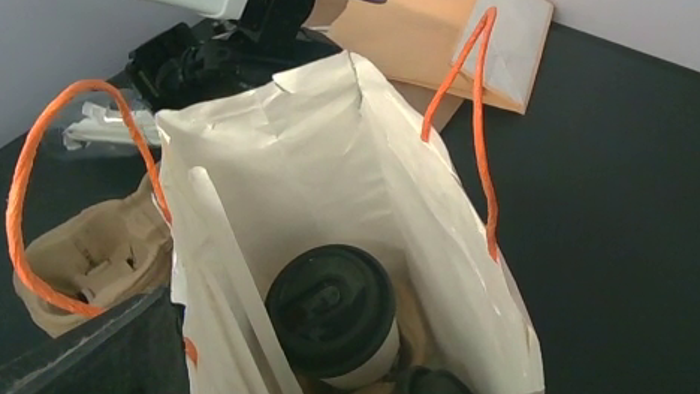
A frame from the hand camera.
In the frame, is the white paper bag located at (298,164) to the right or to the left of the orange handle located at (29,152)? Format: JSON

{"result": "right"}

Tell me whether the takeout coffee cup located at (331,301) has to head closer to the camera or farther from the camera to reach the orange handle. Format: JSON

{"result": "closer"}

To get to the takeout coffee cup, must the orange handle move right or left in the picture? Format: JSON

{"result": "right"}

